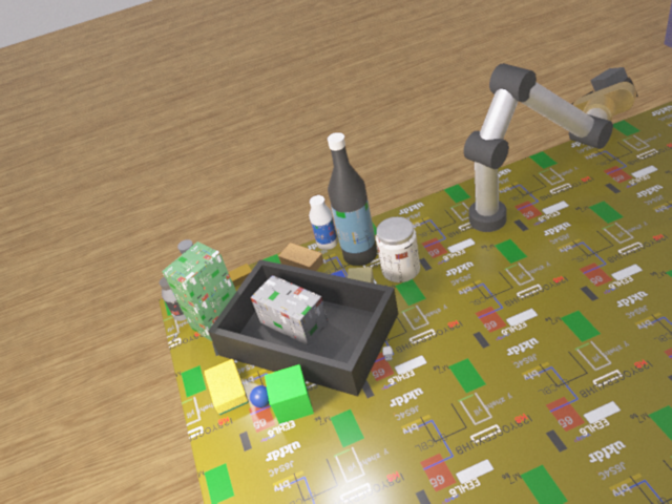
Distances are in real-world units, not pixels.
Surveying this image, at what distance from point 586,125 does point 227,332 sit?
2.736 feet

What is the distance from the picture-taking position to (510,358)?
1.121m

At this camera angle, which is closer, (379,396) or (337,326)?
(379,396)

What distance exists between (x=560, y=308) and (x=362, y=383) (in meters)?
0.395

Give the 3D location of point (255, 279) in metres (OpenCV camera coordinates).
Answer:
(-0.163, 0.057, 1.293)

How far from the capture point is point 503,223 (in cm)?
135.8

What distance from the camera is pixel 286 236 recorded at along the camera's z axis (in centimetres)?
265.5

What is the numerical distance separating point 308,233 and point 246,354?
147.8 centimetres

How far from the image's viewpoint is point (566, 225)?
1.338 metres

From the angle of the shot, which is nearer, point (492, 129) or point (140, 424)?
point (492, 129)

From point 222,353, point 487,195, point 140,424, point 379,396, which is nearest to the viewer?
point 379,396

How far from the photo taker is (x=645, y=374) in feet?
3.450

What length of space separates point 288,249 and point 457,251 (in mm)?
365

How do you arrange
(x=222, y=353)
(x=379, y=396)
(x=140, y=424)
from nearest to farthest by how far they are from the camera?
(x=379, y=396) < (x=222, y=353) < (x=140, y=424)

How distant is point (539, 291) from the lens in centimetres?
122.1

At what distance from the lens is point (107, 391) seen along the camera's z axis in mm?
2219

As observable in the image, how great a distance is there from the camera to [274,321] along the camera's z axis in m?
1.240

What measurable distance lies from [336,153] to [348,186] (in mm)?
70

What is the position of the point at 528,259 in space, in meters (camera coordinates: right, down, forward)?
(0.389, 0.016, 1.285)

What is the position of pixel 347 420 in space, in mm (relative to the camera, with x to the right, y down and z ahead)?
(19, 288, 1089)

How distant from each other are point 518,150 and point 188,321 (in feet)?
6.424

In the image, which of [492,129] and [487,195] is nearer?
[492,129]

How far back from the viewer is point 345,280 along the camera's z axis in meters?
1.228
